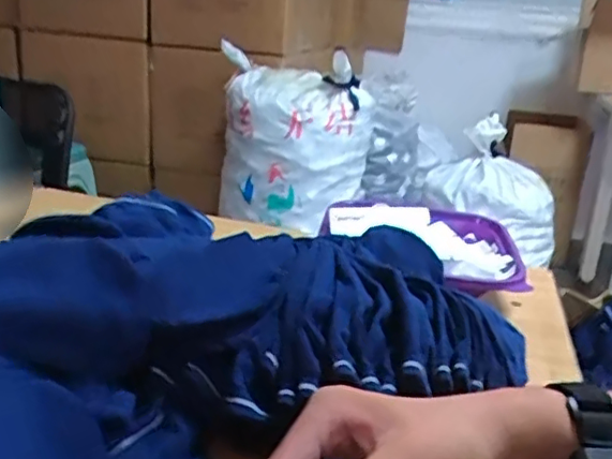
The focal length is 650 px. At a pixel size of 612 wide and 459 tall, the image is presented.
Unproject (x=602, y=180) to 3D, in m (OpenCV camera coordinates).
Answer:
(1.143, -0.188, 2.500)

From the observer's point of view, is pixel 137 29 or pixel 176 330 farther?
pixel 137 29

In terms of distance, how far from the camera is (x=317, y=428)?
0.305m

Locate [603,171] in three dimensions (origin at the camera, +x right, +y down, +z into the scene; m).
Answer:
(1.157, -0.227, 2.521)

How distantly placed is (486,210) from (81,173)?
1278 mm

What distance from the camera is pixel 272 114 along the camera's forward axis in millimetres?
1824

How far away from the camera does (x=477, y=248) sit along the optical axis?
2.139ft

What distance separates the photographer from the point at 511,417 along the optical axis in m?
0.323

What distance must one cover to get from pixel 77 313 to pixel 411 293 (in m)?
0.196

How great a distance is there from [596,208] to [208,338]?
253.8 cm

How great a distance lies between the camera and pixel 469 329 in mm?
408

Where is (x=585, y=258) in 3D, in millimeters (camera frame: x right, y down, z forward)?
(1100, 116, 2554)

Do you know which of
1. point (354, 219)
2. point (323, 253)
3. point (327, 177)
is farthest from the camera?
point (327, 177)

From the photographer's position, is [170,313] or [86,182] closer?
[170,313]

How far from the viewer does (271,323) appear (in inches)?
14.60

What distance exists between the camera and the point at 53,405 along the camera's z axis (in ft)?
1.031

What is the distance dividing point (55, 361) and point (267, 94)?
1581mm

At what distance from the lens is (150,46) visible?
8.218ft

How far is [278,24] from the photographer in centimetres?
239.9

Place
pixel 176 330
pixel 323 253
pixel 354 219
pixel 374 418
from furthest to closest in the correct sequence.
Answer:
pixel 354 219, pixel 323 253, pixel 176 330, pixel 374 418

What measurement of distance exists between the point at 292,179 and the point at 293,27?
0.650m

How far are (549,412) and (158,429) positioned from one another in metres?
0.203

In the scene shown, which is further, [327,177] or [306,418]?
[327,177]
